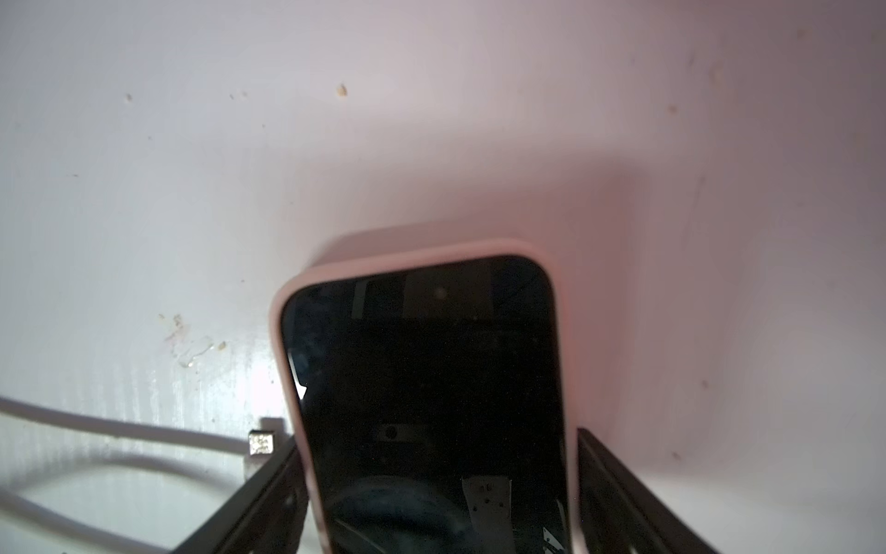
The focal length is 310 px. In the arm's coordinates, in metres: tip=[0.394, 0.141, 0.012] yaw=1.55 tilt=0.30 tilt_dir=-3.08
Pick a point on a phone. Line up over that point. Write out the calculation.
Phone: pixel (416, 347)
Going straight down, the gripper lands at: (439, 448)
Error right in the image ≈ -0.006 m
Error up in the image ≈ 0.035 m
Image right, in the arm's axes = (cos(yaw), sin(yaw)) = (cos(1.55), sin(1.55)) = (0.021, 1.000)
Image up, in the arm's axes = (-sin(yaw), cos(yaw)) = (-1.000, 0.021)
Move = error right × image right + error up × image up = -0.006 × (0.021, 1.000) + 0.035 × (-1.000, 0.021) = (-0.035, -0.005) m
New position = tip + move = (0.394, 0.141) + (-0.035, -0.005) = (0.359, 0.136) m
Length of the move = √((-0.035)² + (-0.005)²) = 0.035 m
Already lined up (within 0.02 m)? 0.035 ≥ 0.02, so no
